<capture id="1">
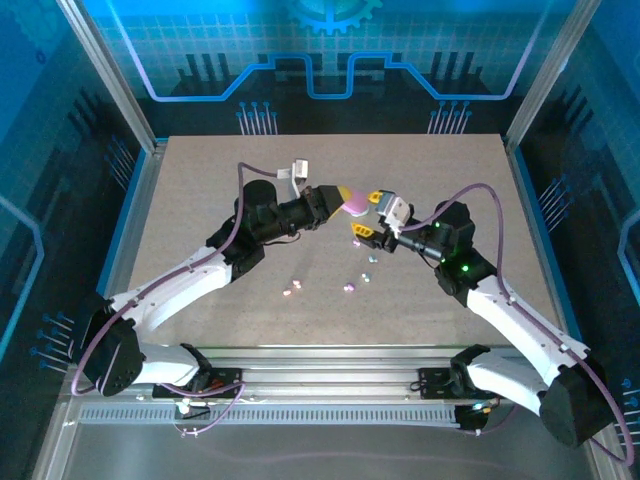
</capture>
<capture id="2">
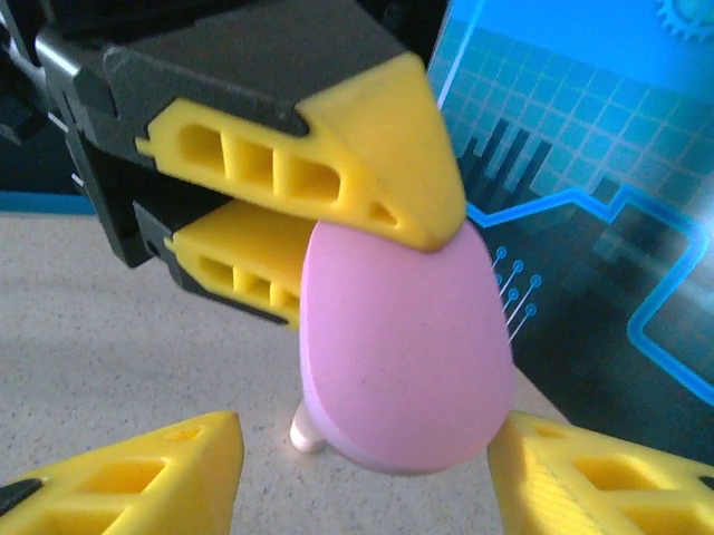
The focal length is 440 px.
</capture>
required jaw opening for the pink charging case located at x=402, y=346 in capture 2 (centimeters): 4.0
